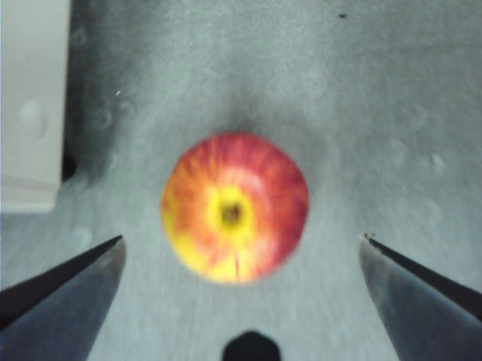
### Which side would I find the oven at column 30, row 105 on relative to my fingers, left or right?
Left!

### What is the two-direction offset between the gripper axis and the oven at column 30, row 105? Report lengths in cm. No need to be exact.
Shift 11cm left and 4cm up.

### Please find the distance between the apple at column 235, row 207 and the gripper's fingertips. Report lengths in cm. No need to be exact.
3cm.

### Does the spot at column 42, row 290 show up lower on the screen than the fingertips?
Yes.

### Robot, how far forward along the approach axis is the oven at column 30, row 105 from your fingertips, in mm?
Looks like 63mm.

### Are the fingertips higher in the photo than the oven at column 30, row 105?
No.

